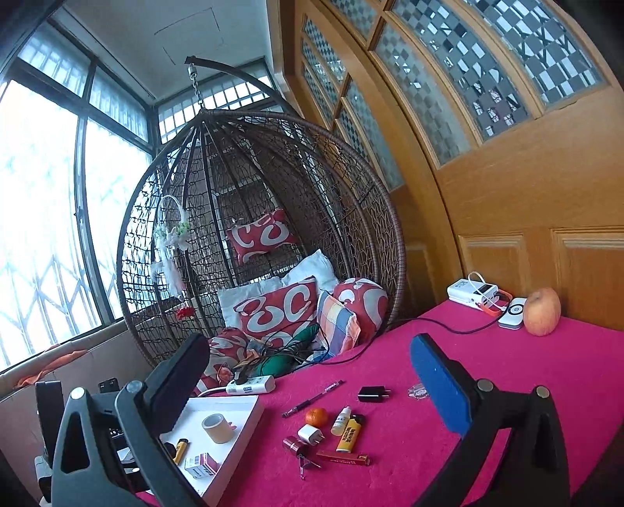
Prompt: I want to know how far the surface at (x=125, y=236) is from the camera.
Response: around 26.2 in

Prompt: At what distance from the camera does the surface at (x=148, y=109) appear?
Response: around 60.7 in

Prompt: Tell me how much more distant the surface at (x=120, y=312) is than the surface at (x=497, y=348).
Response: around 21.2 in

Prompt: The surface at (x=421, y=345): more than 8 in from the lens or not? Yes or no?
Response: no

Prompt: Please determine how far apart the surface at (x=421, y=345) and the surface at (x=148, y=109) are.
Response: around 103.0 in

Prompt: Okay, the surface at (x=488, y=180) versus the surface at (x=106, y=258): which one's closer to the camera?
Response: the surface at (x=488, y=180)

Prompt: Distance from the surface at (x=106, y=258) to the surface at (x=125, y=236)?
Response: around 21.1 in

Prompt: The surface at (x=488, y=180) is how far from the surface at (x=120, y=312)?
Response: around 56.0 in

